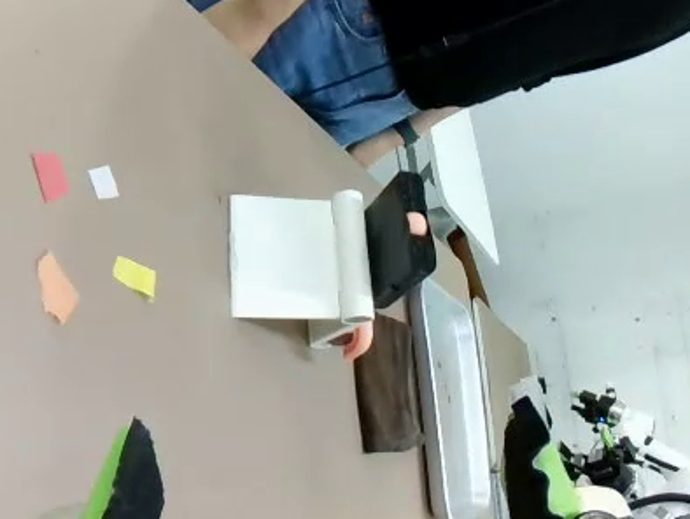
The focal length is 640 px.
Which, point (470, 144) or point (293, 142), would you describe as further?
point (470, 144)

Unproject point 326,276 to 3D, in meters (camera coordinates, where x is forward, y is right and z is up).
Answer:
(0.503, -0.014, -0.013)

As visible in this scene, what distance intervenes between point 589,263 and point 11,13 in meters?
3.991

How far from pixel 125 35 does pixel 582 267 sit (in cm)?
388.7

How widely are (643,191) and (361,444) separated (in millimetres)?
3676

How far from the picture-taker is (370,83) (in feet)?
2.678

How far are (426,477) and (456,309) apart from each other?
348 mm

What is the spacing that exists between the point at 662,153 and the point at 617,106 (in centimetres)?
59.9

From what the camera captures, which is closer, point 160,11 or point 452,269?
point 160,11

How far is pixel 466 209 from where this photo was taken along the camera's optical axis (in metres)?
1.557

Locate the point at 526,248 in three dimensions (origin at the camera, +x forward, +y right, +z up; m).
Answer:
(4.129, 1.212, 0.067)

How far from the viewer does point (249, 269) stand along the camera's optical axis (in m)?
0.489

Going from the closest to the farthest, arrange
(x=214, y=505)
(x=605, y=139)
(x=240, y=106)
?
(x=214, y=505)
(x=240, y=106)
(x=605, y=139)

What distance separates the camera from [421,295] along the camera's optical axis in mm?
902

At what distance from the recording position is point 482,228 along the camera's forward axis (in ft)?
5.611

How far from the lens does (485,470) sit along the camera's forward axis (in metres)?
1.093

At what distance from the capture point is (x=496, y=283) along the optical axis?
4213 mm

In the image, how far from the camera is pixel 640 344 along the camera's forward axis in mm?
3630

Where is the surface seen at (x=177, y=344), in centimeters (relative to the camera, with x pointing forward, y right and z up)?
(40.8, -11.0, -5.7)

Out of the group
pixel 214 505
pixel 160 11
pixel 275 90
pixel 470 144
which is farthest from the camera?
pixel 470 144

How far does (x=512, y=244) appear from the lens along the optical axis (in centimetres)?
418.4

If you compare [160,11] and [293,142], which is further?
[293,142]

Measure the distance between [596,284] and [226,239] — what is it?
3761mm
